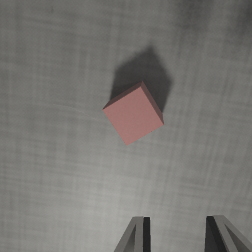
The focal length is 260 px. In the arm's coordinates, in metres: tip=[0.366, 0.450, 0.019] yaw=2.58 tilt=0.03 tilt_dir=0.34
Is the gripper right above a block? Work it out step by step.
Block: at (134, 113)
Spot straight below the gripper: (166, 150)
Error right in the image ≈ -0.019 m
Error up in the image ≈ 0.032 m
Image right, in the arm's axes = (cos(yaw), sin(yaw)) = (cos(2.58), sin(2.58)) = (-0.846, 0.533)
Image up, in the arm's axes = (-sin(yaw), cos(yaw)) = (-0.533, -0.846)
Move = error right × image right + error up × image up = -0.019 × (-0.846, 0.533) + 0.032 × (-0.533, -0.846) = (-0.001, -0.037) m
Target = tip + move = (0.366, 0.450) + (-0.001, -0.037) = (0.365, 0.413) m
Distance to move = √((-0.001)² + (-0.037)²) = 0.037 m
Lined up (within 0.02 m)? 0.037 ≥ 0.02, so no
